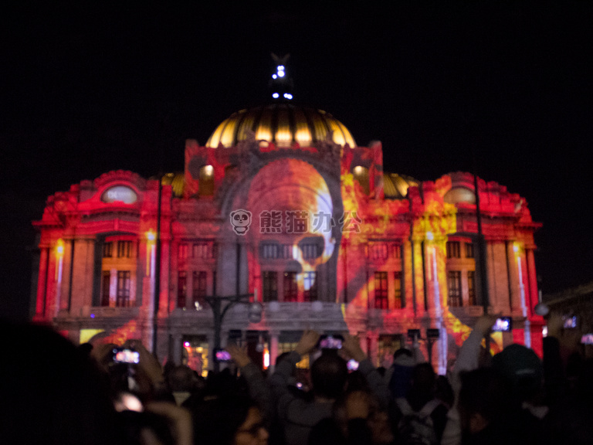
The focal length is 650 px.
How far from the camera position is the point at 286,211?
163 feet

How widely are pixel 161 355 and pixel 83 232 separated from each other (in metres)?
11.0

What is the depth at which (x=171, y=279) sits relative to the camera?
1884 inches

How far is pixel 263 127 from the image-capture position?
58.2 meters

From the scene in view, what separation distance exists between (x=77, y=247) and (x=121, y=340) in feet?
27.0

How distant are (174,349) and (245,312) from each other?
20.7 ft

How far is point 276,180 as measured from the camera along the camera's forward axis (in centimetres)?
4865

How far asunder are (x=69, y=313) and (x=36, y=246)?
33.3 feet

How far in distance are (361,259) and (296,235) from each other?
5.33 metres

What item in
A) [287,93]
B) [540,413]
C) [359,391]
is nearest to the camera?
[359,391]

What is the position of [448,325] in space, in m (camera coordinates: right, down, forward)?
(10.96, 7.44, 46.71)

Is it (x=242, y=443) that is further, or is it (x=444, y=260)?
(x=444, y=260)

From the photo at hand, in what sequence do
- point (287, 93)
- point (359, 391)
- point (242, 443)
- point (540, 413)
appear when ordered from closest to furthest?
point (242, 443)
point (359, 391)
point (540, 413)
point (287, 93)

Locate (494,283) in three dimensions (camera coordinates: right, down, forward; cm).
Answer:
(1518, 464, 4957)

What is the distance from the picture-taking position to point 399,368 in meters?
8.57

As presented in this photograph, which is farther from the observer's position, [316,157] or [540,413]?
[316,157]

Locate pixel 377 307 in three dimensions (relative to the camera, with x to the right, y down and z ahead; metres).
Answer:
(6.16, 6.46, 49.39)

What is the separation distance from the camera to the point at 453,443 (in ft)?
17.7

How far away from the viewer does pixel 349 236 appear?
157ft

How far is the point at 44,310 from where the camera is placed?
4933 cm

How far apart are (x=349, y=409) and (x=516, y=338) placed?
154 feet

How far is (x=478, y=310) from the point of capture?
47595 mm

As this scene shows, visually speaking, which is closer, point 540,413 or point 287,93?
point 540,413
